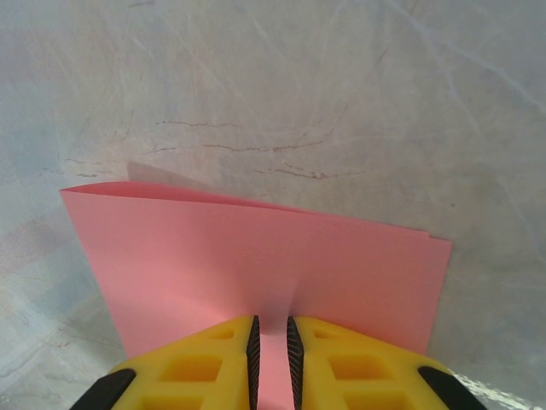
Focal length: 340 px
Depth of the table at column 299, row 102 from the viewer? (in centimeters) roughly 6.4 cm
Between the point at column 450, row 300 and the table at column 299, row 102, how far is it? (in centimeters) roughly 5.0 cm
Which of the point at column 148, row 178 and the point at column 426, row 233 is at the front, depth-wise? the point at column 426, row 233
From the camera, how far is the point at column 32, row 99? (in centimeters) roughly 10.1 cm
